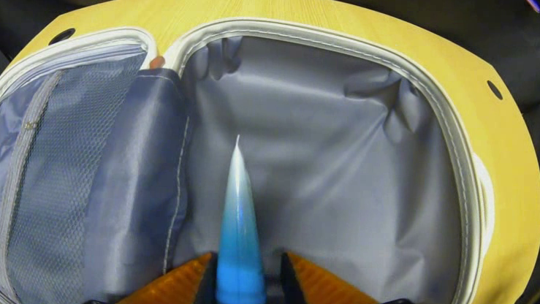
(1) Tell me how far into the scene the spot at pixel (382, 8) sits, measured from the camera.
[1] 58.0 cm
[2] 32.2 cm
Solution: [2] 32.2 cm
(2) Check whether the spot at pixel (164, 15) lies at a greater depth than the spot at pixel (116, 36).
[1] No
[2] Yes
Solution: [2] Yes
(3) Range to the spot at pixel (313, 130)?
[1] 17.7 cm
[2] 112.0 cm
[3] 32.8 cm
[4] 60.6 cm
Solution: [1] 17.7 cm
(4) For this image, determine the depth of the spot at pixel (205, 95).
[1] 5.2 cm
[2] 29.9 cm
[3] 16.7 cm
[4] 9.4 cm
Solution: [3] 16.7 cm
